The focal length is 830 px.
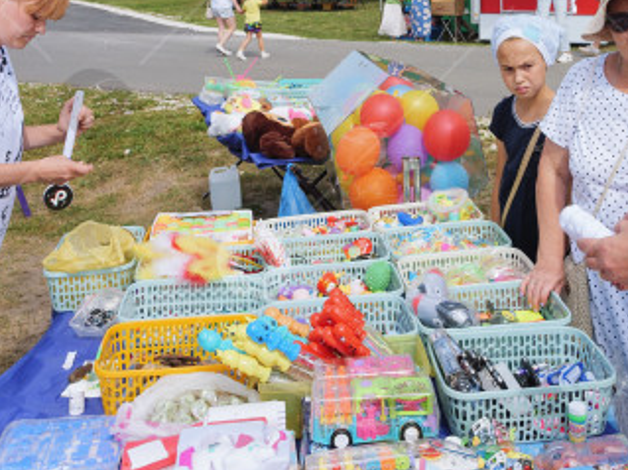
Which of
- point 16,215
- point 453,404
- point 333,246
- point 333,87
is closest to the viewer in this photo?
point 453,404

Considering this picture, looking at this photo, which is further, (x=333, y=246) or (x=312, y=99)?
(x=312, y=99)

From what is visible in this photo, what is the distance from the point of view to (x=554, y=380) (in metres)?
2.00

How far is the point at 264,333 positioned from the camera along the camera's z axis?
7.24ft

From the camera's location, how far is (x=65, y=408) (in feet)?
7.86

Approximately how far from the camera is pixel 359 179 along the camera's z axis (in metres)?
4.22

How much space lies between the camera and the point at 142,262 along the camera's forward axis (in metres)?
2.95

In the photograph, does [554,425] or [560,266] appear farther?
[560,266]

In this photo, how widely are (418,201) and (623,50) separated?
5.70 ft

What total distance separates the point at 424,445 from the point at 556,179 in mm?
1171

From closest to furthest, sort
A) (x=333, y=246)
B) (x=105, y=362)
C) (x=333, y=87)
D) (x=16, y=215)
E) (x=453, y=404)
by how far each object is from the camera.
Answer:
(x=453, y=404), (x=105, y=362), (x=333, y=246), (x=333, y=87), (x=16, y=215)

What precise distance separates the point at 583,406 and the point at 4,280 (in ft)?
16.0

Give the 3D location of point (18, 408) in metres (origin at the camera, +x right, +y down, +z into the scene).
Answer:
(-0.81, 0.47, 2.41)

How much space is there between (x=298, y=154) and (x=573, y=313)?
100.0 inches

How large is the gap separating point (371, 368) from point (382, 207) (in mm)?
1536

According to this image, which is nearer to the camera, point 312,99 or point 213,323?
point 213,323

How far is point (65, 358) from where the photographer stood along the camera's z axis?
2.64 metres

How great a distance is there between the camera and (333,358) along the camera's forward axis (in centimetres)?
214

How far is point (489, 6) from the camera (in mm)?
14822

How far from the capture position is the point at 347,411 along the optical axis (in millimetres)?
1875

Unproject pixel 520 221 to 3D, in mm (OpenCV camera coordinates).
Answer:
(813, -58, 3205)

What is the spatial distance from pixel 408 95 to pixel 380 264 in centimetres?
181

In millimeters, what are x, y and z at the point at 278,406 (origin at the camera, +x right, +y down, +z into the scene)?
(-73, 369, 1877)
